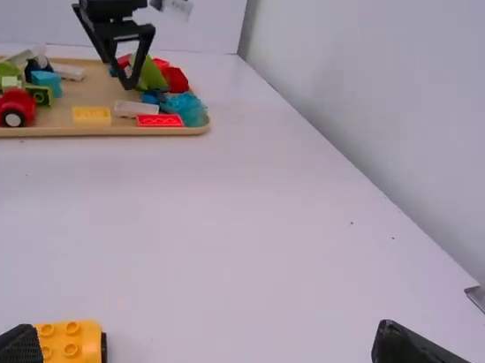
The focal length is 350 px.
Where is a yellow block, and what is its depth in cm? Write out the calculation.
Location: (93, 114)
Edges: (72, 114), (109, 116)
Size in pixels = sqrt((109 - 72)^2 + (116 - 114)^2) = 37 px
True size ≈ 4.7 cm
Depth = focal length * true size / size in pixels = 350 * 4.7 / 37 = 44.5 cm
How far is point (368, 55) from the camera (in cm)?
50.5
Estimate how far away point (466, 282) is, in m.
0.366
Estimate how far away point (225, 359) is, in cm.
25.8
